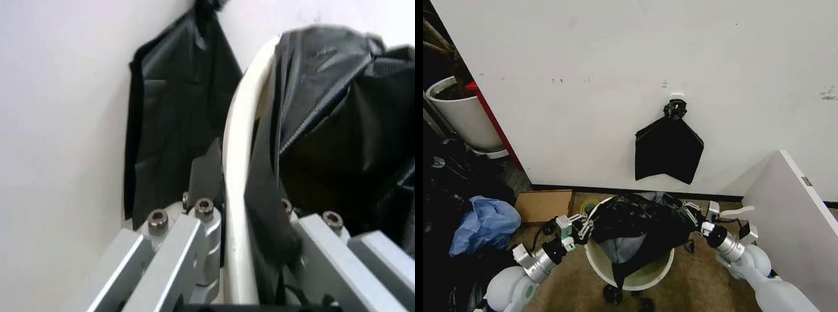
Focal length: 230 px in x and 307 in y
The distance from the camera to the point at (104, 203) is 470 mm.
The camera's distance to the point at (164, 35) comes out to 447 mm.
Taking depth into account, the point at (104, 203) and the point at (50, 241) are 103 mm apart.
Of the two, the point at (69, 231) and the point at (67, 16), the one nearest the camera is the point at (67, 16).
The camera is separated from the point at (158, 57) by 419 mm.
